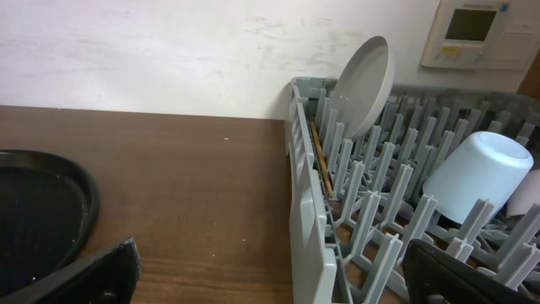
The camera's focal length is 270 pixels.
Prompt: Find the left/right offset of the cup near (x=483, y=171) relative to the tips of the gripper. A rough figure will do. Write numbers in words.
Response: twenty-one centimetres to the right

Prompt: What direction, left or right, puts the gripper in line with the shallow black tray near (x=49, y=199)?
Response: left

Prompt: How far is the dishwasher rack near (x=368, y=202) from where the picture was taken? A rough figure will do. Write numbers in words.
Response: twenty-five centimetres

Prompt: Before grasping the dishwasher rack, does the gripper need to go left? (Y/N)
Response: N

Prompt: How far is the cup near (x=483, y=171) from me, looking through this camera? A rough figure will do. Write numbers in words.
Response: twenty-six centimetres

